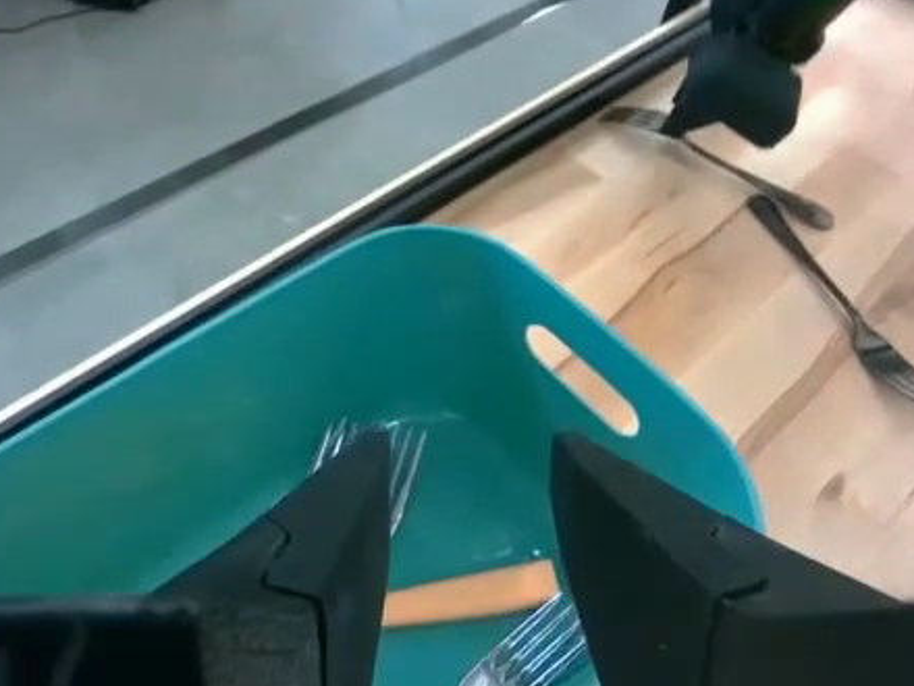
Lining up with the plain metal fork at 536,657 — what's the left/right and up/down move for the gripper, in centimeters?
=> right 4.4, down 17.1
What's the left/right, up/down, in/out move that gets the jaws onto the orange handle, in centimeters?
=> right 3.0, down 15.0, forward 14.5
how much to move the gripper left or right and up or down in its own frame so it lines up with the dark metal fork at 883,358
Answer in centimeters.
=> right 26.0, down 8.4
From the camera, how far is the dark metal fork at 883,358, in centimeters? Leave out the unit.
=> 38.1
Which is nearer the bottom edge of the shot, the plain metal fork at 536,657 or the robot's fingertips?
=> the plain metal fork at 536,657
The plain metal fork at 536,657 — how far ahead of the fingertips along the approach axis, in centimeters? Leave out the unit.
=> 12.8
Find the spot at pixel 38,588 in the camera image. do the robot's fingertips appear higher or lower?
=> higher
